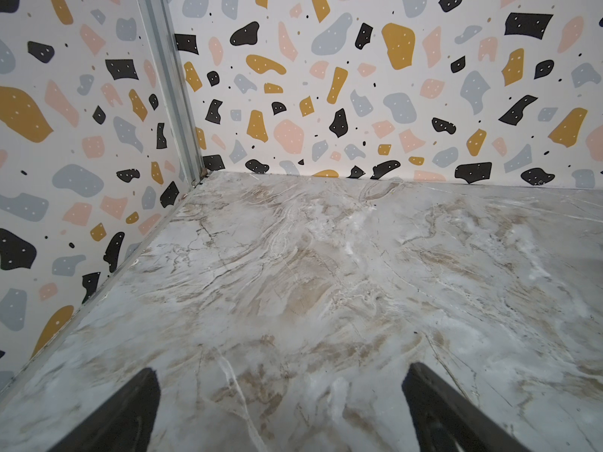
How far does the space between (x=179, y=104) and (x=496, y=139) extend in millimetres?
537

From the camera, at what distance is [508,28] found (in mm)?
370

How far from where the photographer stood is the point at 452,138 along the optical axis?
454mm

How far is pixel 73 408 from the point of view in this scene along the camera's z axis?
17.4 centimetres

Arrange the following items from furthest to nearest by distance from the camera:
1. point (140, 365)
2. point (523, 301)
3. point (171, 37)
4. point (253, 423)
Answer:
point (171, 37)
point (523, 301)
point (140, 365)
point (253, 423)

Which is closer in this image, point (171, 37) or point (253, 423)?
point (253, 423)

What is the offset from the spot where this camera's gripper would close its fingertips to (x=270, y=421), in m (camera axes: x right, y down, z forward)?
(-0.015, 0.075, 0.079)

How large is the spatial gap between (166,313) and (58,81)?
0.862 ft

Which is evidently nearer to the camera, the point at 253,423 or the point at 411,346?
the point at 253,423

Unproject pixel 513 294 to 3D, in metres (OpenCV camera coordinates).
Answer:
(0.205, 0.063, 0.262)

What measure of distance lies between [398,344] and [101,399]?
23.8 centimetres

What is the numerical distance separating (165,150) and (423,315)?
446mm

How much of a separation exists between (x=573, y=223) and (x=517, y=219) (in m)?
0.062

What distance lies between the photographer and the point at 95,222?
0.308m

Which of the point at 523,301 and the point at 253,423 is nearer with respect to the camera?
the point at 253,423

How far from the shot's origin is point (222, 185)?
440 millimetres

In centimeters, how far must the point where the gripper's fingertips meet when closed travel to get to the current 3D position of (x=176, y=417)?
13.7

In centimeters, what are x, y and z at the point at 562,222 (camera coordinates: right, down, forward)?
(33.6, -0.5, 35.5)

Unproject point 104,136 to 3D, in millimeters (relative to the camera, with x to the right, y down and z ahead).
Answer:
(-258, -110, 314)

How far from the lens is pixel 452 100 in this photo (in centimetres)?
42.4

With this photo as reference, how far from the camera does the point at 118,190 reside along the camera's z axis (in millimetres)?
339

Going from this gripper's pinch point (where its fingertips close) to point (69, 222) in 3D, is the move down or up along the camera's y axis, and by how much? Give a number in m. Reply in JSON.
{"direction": "up", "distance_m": 0.056}

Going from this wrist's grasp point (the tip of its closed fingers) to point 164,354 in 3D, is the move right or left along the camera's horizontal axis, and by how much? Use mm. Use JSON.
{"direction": "left", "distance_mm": 111}

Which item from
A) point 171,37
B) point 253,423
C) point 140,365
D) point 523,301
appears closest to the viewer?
point 253,423

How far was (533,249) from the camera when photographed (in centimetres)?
31.1

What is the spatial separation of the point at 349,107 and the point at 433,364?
37.1 cm

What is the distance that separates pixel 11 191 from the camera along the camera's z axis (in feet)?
0.726
